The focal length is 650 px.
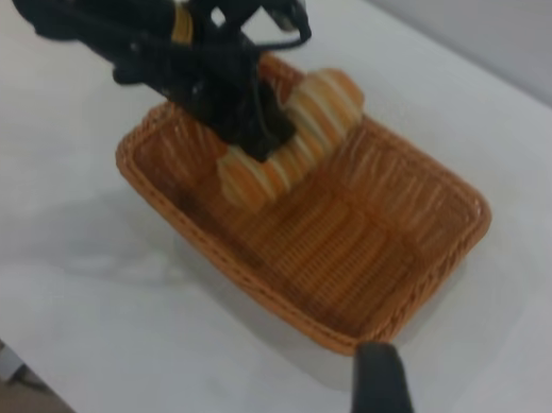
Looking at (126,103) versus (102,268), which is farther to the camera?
(126,103)

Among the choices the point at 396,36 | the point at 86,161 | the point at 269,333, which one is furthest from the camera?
the point at 396,36

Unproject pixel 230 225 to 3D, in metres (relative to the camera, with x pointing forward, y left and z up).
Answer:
(0.630, 0.045, -0.019)

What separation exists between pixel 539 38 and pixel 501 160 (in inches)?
5.38

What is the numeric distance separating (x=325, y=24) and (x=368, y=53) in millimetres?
67

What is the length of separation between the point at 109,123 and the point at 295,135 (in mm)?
274

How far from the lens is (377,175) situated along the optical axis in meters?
0.619

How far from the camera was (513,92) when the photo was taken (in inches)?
29.60

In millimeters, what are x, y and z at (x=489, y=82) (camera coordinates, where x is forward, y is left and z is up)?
(759, -246, 143)

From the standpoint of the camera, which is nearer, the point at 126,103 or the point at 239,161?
the point at 239,161

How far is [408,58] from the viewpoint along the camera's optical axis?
774mm

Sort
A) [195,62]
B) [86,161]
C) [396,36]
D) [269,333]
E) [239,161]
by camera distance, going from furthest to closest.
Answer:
[396,36] > [86,161] > [269,333] > [239,161] > [195,62]

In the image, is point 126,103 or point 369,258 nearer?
point 369,258

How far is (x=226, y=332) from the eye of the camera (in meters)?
0.585

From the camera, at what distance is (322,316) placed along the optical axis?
58.3cm

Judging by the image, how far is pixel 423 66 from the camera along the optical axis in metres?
0.769

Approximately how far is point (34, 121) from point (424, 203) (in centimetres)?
42.2

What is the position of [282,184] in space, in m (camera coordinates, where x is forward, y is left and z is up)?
(0.532, -0.005, 0.018)

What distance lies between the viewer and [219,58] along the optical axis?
0.449m

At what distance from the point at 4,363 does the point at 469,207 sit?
1.229 m

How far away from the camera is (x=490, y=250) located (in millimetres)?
644

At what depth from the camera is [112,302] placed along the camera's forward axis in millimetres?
597

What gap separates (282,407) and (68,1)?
0.359m
